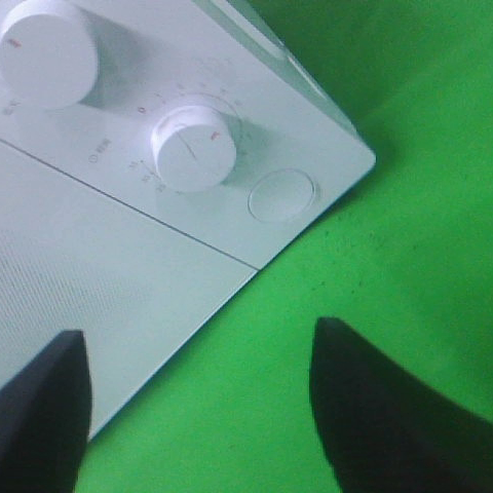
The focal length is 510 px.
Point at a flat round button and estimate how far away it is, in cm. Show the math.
Location: (279, 194)
Endpoints: (252, 214), (309, 177)
Span in the image = √((309 - 252)² + (214 - 177)²) = 68 px
Physical span ≈ 3.4 cm
Distance from the camera = focal length × physical span / span in the image = 510 × 3.4 / 68 = 25.5 cm
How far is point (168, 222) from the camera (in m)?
0.261
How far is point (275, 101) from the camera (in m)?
0.229
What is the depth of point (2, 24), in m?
0.188
